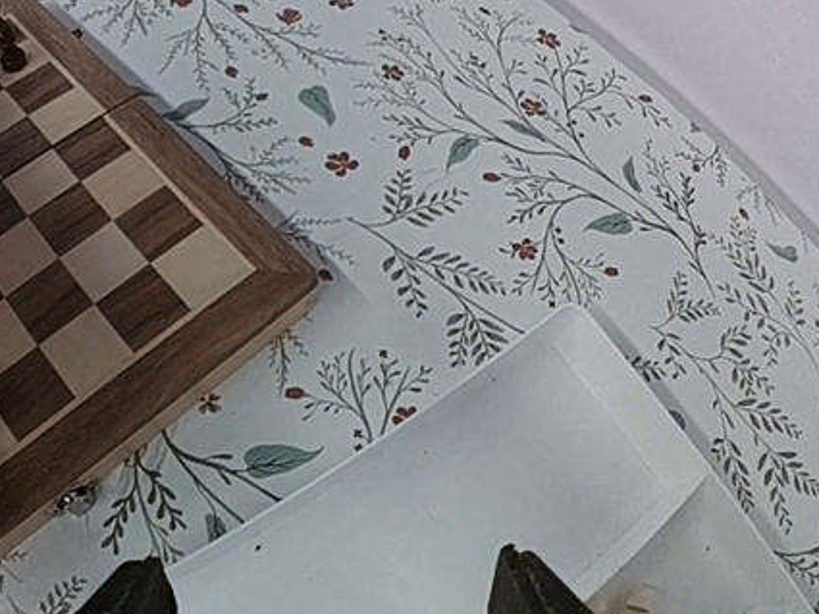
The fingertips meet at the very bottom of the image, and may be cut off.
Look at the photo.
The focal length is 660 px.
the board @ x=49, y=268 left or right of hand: left
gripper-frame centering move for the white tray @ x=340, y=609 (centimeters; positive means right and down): (1, 14)
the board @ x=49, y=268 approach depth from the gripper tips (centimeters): 19
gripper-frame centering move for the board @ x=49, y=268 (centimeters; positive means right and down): (-12, 4)
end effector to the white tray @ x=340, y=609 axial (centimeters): 9
